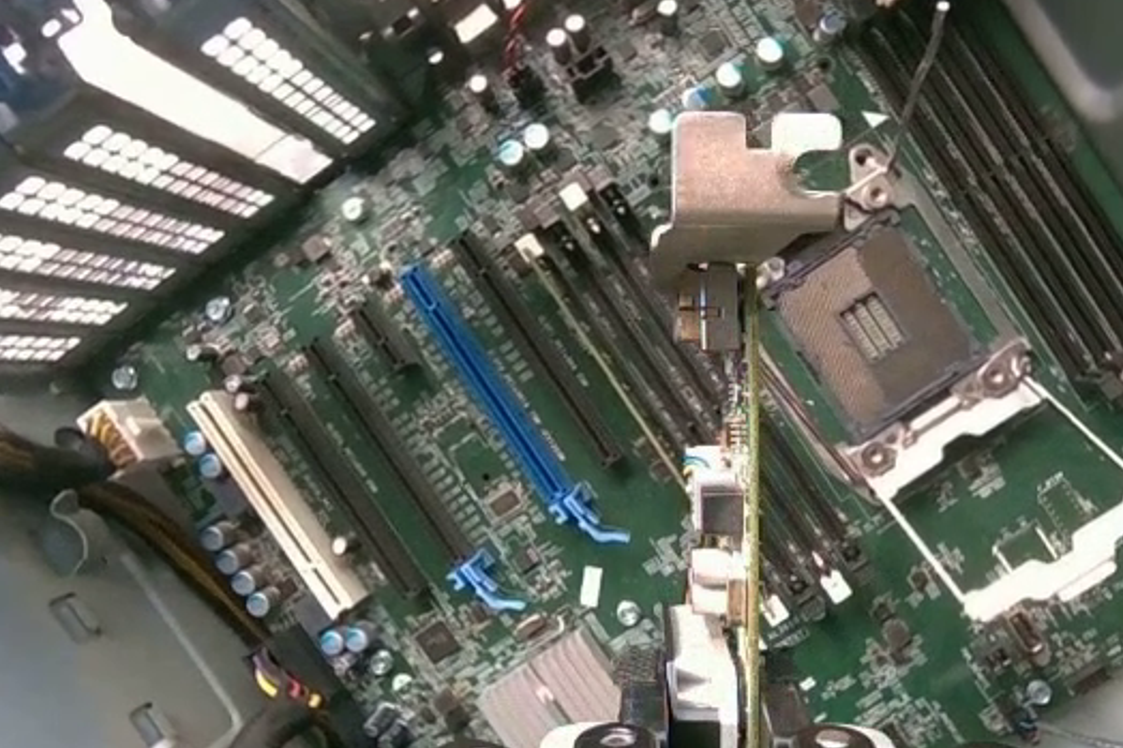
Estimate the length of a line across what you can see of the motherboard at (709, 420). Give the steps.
Physical span ≈ 30.5 cm
Edges: (332, 664), (1103, 167)
Span in the image = √((1103 - 332)² + (664 - 167)²) = 917 px
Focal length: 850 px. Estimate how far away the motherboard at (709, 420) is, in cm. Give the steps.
Depth = focal length × physical span / span in the image = 850 × 30.5 / 917 = 28.3 cm
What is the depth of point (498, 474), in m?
0.287
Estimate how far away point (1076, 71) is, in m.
0.263
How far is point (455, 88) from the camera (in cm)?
28.0
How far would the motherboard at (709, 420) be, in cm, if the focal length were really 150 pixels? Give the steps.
Depth = focal length × physical span / span in the image = 150 × 30.5 / 917 = 5.0 cm
